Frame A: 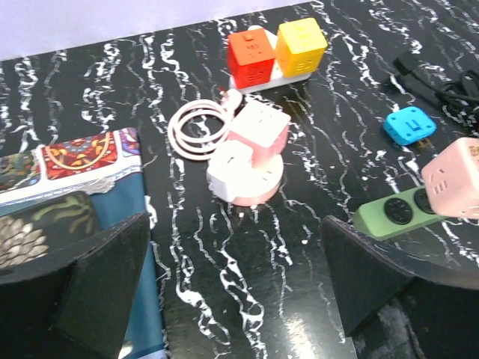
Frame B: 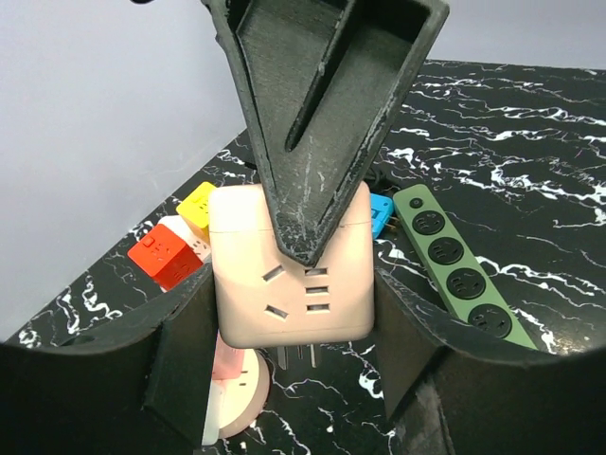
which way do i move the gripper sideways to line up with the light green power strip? right
